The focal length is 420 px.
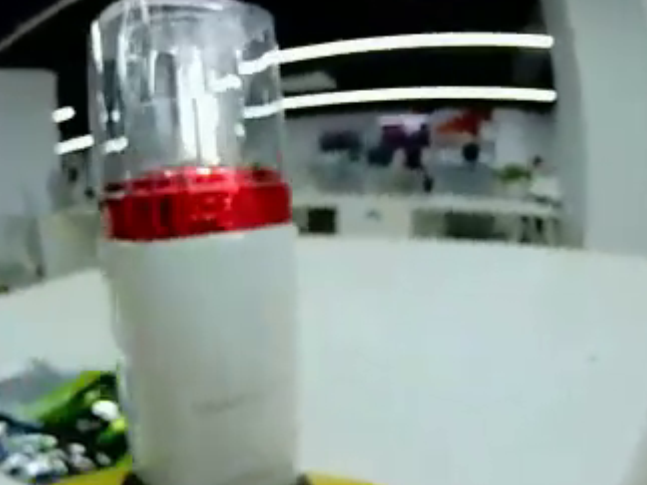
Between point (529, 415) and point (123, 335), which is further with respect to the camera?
point (529, 415)

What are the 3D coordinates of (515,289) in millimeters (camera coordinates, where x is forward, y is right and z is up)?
(484, 239, -50)

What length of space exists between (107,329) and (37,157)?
4.17 metres

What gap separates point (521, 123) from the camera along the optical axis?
4.25 metres

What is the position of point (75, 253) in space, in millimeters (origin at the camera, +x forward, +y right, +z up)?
(2911, -1916, -52)

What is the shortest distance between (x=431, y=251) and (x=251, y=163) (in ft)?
2.31

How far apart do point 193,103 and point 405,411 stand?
0.684 feet

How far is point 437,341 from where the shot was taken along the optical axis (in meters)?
0.33

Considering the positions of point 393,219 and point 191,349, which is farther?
point 393,219

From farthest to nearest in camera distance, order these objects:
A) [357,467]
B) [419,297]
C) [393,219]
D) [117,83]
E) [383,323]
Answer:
[393,219]
[419,297]
[383,323]
[357,467]
[117,83]

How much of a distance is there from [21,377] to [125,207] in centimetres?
27.3

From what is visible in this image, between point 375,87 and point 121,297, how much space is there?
4922 millimetres

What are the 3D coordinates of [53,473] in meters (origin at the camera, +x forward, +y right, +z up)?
(0.149, -0.123, -0.109)

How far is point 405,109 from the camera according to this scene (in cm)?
456.0

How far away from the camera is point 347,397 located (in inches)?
9.63

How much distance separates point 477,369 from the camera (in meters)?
0.28

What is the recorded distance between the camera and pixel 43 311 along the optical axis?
414 millimetres

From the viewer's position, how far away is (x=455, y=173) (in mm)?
3737

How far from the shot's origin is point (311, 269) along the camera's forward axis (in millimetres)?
607

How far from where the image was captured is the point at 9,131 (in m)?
3.27

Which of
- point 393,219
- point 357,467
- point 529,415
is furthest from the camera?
point 393,219

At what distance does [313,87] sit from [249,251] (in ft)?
16.56

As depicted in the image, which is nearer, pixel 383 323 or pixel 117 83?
pixel 117 83
